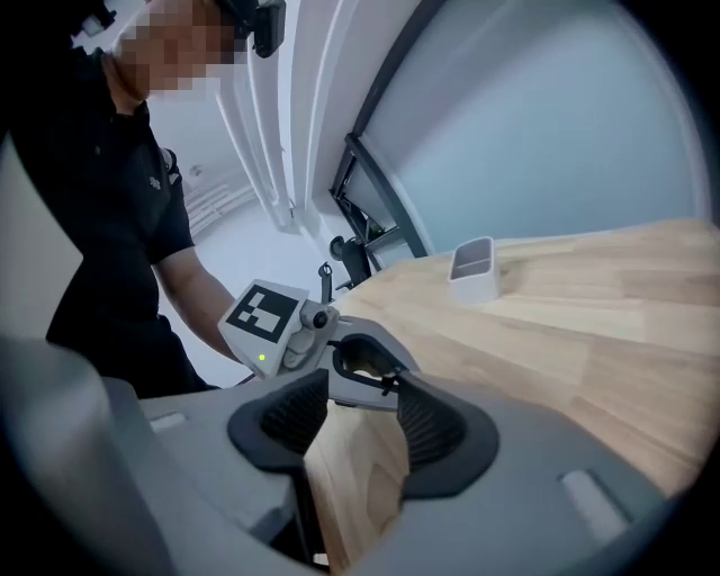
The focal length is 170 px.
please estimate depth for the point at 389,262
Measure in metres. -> 2.1 meters
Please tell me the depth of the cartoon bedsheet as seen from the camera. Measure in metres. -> no cartoon bedsheet in view
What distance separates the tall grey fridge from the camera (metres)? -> not in view
